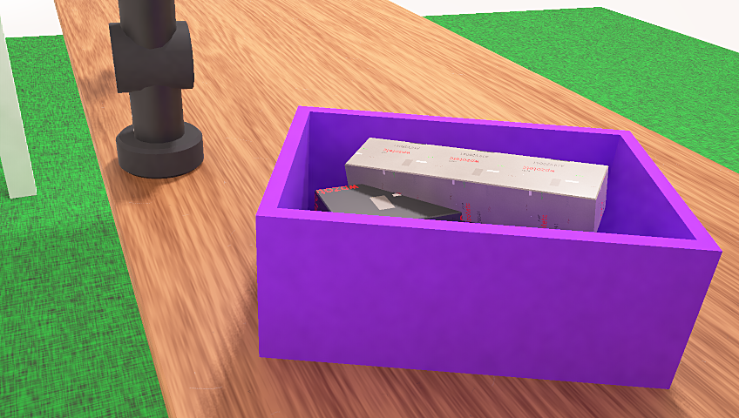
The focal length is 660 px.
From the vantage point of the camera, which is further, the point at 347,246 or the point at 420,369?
the point at 420,369

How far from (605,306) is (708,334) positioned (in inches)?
6.03

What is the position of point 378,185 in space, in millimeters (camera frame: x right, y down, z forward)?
(7, -19, 532)

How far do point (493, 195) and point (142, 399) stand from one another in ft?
4.65

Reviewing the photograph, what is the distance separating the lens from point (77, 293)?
6.539 feet

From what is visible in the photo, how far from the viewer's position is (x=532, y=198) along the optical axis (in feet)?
1.55

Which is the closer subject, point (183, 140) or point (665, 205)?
point (665, 205)

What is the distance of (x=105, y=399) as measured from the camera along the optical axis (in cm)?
164.0

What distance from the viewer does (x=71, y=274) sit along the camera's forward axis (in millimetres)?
2074

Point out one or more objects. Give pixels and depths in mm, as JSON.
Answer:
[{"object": "box", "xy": [486, 184], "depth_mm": 485}]

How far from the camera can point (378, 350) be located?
1.569 feet

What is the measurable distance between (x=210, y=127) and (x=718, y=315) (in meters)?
0.61

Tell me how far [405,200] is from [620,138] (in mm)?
213

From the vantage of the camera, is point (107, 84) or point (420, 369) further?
point (107, 84)

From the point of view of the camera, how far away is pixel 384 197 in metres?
0.52

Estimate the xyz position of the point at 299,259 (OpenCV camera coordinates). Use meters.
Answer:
(-0.047, 0.033, 0.442)

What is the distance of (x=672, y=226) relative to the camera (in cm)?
47.3

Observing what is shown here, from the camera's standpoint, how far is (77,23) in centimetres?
122.5
